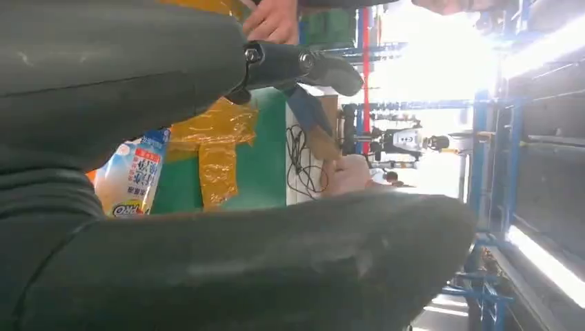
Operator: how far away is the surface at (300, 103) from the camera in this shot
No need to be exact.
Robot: Approx. 40 inches
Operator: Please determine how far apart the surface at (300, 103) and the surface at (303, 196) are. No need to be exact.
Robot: Approx. 16 inches
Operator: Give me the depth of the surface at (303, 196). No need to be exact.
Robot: Approx. 48 inches
